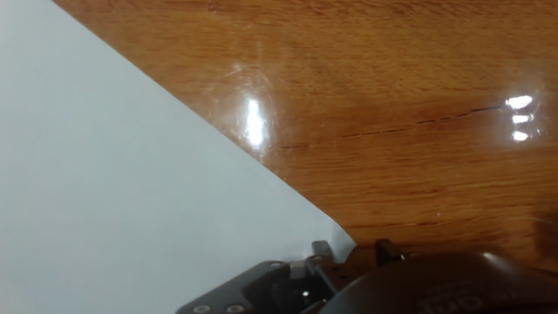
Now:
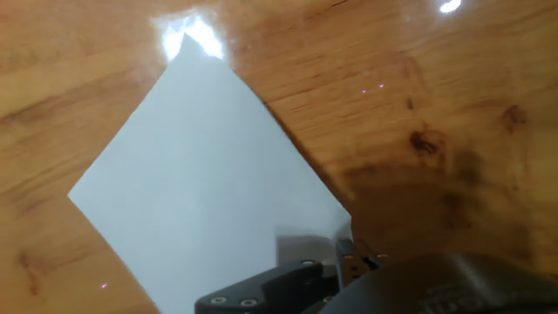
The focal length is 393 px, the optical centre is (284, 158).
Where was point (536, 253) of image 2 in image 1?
out of view
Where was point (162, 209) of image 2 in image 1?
out of view
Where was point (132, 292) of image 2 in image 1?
out of view
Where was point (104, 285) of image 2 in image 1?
out of view
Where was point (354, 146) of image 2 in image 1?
out of view
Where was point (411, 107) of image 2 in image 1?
out of view
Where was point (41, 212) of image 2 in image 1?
out of view
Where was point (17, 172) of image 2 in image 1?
out of view
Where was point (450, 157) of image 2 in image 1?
out of view
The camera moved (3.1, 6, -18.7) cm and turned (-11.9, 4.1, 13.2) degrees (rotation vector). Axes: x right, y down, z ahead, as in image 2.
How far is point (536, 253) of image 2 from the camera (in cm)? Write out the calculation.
Match in image 1: out of view, so can't triangulate
Estimated depth ≈ 46.6 cm
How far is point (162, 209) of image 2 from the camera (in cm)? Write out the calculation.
Match in image 1: out of view, so can't triangulate
Estimated depth ≈ 39.2 cm
